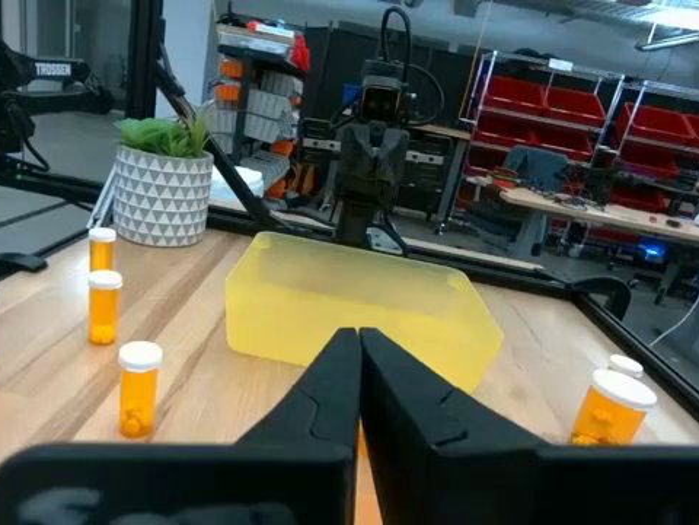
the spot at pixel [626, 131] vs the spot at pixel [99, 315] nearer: the spot at pixel [99, 315]
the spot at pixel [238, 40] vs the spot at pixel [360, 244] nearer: the spot at pixel [360, 244]
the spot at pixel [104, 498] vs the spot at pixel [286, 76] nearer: the spot at pixel [104, 498]
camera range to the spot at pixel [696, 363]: 2.9 metres
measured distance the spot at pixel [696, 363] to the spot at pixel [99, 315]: 3.4 metres
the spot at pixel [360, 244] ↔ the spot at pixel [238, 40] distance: 2.3 metres
